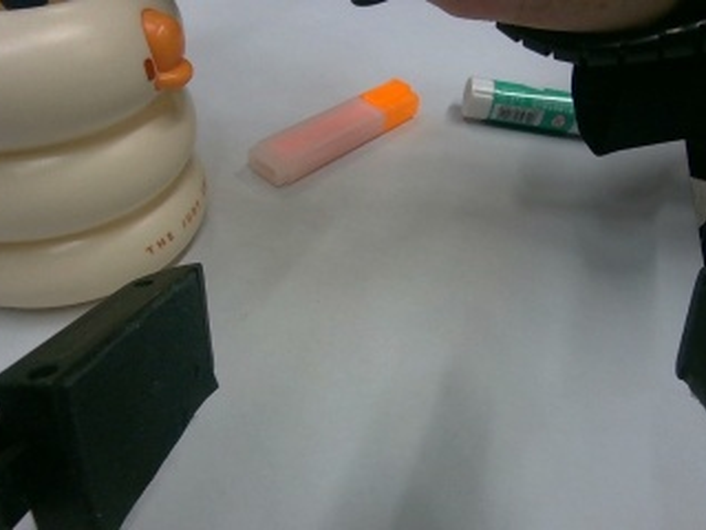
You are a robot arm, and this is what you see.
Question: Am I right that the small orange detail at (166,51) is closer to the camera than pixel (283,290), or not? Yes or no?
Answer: yes

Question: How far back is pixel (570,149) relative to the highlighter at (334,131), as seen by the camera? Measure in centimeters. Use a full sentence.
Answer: From the viewpoint, pixel (570,149) is farther than the highlighter at (334,131) by approximately 4.3 cm.

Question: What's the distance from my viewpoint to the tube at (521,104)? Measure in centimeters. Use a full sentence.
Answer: The tube at (521,104) appears at a camera distance of 29.5 cm.

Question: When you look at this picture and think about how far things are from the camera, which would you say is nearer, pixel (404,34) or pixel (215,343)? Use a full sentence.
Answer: Of pixel (404,34) and pixel (215,343), the one in front from the camera's view is pixel (215,343).

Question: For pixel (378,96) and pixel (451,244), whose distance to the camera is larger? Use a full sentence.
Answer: When pixel (378,96) and pixel (451,244) are compared by camera distance, the farther is pixel (378,96).

